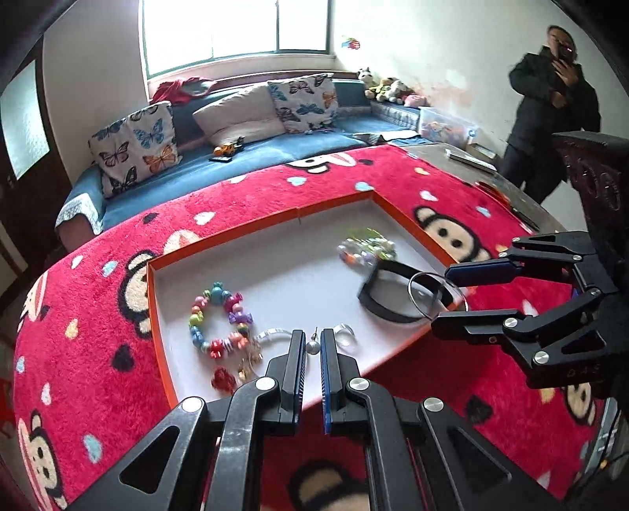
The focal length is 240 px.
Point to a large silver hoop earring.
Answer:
(436, 295)

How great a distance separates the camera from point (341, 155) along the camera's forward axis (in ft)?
1.498

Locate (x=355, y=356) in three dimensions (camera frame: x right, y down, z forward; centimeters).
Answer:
(3.4, 7.1, 19.5)

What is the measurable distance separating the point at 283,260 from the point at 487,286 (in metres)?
0.253

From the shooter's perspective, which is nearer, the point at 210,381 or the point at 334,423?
the point at 334,423

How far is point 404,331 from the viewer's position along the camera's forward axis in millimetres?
211

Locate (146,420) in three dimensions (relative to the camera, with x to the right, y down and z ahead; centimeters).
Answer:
(-14.6, 12.7, 14.1)

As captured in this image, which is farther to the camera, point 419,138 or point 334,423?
point 419,138

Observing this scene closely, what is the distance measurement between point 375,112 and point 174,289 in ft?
7.674

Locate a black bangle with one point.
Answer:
[393,295]

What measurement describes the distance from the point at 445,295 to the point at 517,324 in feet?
0.451

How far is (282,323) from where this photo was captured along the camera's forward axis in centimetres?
21.2

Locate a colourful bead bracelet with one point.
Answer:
[220,318]

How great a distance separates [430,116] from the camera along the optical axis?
4.621 ft

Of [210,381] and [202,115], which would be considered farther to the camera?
[202,115]

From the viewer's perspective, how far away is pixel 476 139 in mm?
1383

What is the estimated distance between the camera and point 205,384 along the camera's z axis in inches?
6.66

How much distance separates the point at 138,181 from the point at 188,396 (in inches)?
57.69

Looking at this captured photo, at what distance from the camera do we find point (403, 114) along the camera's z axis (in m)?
1.631

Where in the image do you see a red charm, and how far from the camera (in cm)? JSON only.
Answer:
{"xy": [223, 379], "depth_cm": 16.5}

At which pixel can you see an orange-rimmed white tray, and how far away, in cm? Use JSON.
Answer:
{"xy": [220, 256], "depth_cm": 25.6}

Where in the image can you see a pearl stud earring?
(313, 346)

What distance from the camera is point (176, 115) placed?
1150 millimetres
